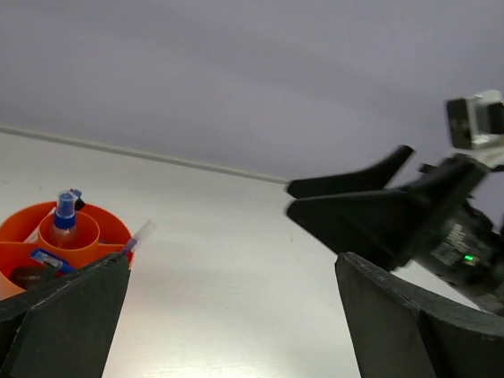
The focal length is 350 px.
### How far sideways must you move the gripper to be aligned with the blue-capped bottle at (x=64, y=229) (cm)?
left by 19.3

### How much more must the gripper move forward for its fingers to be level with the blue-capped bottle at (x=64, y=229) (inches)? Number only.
6.0

